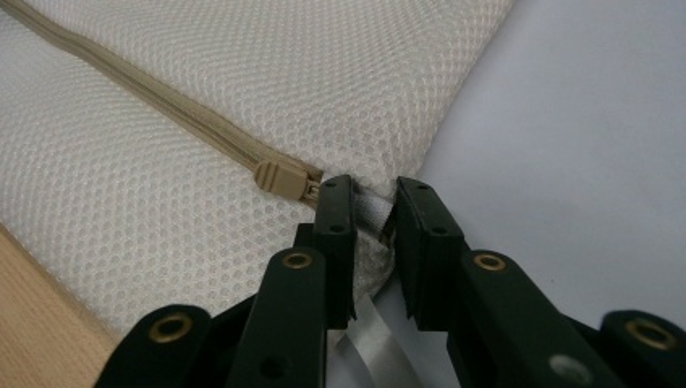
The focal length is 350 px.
Need to know the nearer one: the spot at [39, 227] or the spot at [355, 358].
the spot at [355, 358]

Where in the image can you see the beige zipper slider? Write 'NOT_FOUND' for anything that's not in the picture.
[279, 177]

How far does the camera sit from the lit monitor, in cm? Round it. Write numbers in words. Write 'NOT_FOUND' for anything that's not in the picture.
NOT_FOUND

What's the camera's distance to the spot at [494, 264], in cm? Round it. Write numbers in words.
seven centimetres

